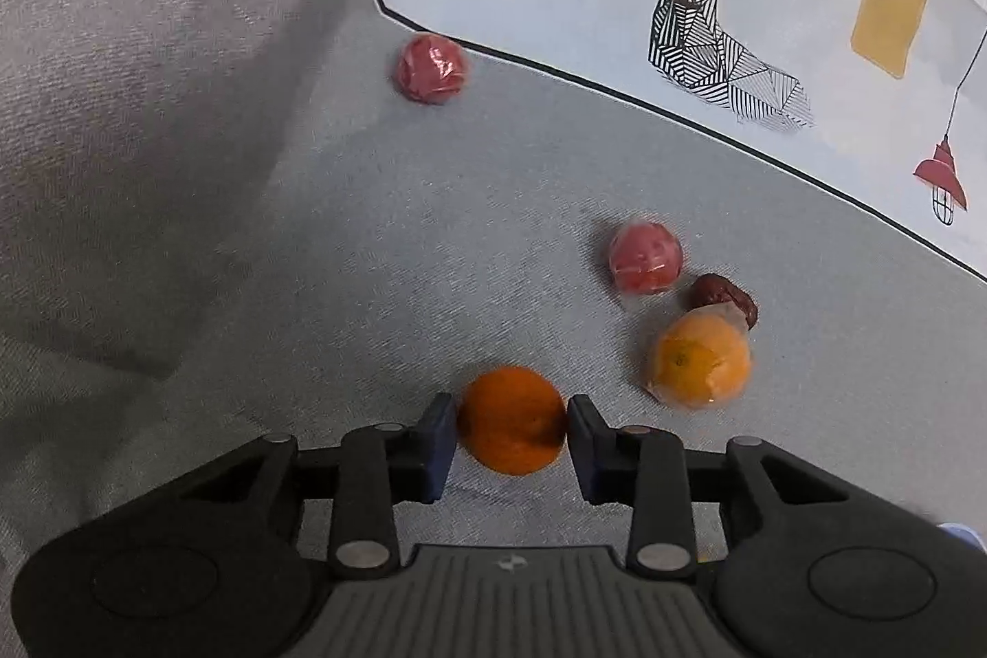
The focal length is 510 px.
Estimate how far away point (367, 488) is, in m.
0.079
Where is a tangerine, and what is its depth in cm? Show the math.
Pixel: (514, 413)
Endpoints: (500, 472), (526, 368)
Apparent span = √((526 - 500)² + (472 - 368)²) = 107 px
Physical span ≈ 3.4 cm
Distance from the camera = focal length × physical span / apparent span = 510 × 3.4 / 107 = 16.2 cm
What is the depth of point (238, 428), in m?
0.160
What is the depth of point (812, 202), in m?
0.268
